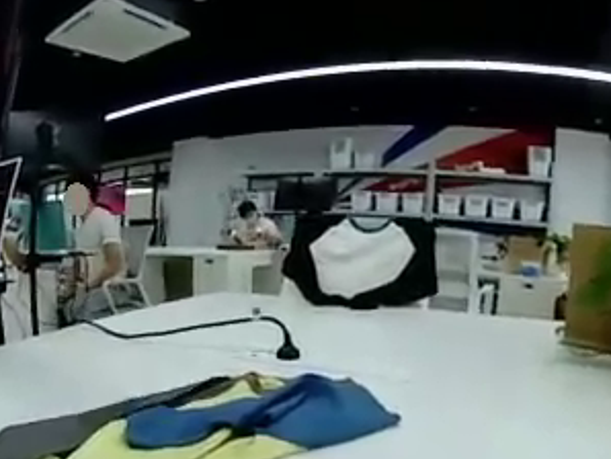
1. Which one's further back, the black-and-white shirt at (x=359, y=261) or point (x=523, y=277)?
point (x=523, y=277)
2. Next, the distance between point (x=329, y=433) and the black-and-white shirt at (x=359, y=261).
0.93 metres
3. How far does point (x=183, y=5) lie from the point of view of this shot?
2.86 metres
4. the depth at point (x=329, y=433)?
0.37 metres
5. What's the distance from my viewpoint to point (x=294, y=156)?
6.18 metres
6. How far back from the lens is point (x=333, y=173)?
5.72 metres
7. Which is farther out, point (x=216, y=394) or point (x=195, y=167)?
point (x=195, y=167)
